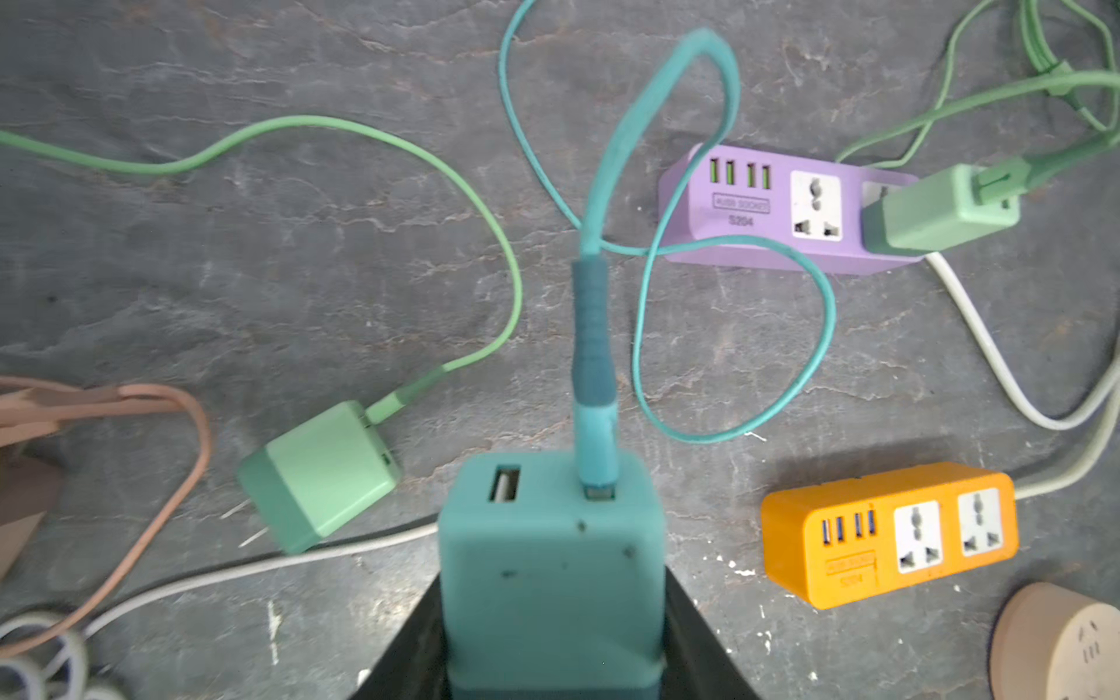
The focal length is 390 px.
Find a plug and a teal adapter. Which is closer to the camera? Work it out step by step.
Plug: at (324, 470), depth: about 15.4 cm
Teal adapter: at (550, 557), depth: about 6.4 cm
Comparison: 6.4 < 15.4
Closer: teal adapter
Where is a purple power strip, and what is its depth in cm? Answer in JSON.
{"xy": [791, 200], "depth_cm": 20.9}
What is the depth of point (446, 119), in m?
0.197
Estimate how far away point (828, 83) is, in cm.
25.7
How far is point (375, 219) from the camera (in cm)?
18.7
